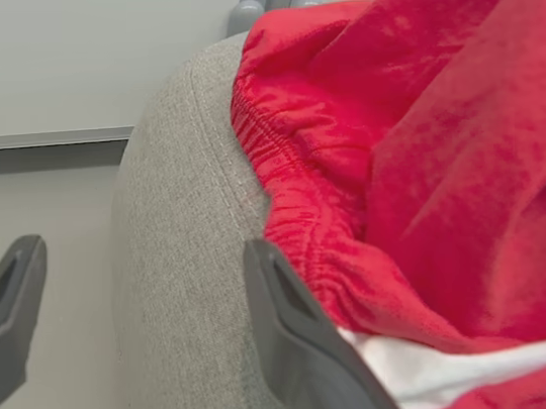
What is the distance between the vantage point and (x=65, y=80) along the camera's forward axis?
534mm

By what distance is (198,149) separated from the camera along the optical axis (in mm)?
234

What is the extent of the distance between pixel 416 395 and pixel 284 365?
0.149 feet

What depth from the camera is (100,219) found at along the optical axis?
592 mm

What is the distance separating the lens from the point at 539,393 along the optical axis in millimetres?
121

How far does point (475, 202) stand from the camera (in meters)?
0.121

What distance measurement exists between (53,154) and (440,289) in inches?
25.09

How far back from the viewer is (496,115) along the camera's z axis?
0.127 metres

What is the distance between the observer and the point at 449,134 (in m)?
0.139

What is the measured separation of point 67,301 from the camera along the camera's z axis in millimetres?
501

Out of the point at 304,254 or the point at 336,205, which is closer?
the point at 304,254

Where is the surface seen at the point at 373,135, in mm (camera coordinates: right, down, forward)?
(35, -25, 201)

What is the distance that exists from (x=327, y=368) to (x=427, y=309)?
0.154 ft

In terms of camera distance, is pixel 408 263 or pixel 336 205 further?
pixel 336 205

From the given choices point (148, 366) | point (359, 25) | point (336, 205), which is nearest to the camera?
point (336, 205)

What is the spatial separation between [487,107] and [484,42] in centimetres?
2.5

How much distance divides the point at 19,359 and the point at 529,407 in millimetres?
108

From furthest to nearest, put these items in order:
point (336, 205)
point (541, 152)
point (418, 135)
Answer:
point (336, 205) > point (418, 135) > point (541, 152)

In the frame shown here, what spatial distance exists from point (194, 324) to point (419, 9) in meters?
0.140

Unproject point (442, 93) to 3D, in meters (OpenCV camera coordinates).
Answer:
(0.043, -0.029, 0.148)

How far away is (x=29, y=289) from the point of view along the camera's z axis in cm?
8.7

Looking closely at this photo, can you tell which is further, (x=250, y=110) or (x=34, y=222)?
(x=34, y=222)

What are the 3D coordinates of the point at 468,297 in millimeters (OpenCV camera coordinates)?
(41, 20, 123)
